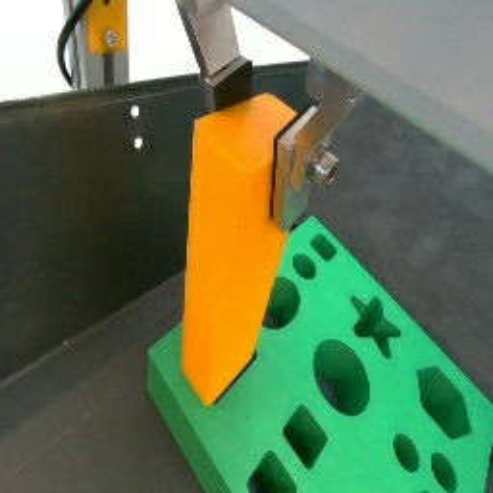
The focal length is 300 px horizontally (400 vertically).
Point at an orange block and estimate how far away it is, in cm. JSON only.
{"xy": [235, 247], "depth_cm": 12.8}
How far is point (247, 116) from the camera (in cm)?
12.5
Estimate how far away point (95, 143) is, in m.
0.224
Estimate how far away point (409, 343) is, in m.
0.298
